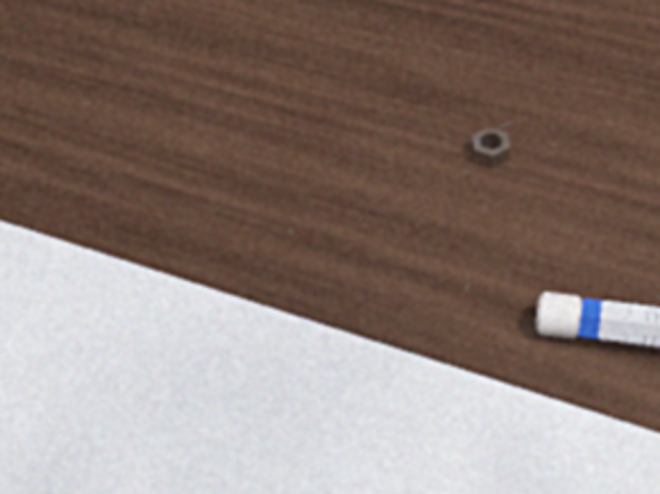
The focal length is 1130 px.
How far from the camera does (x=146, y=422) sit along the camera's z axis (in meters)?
0.266

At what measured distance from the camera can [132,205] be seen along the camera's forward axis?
12.29 inches

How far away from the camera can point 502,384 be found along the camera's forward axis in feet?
0.867

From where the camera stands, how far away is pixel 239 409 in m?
0.266

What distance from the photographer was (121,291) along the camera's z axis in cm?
29.3
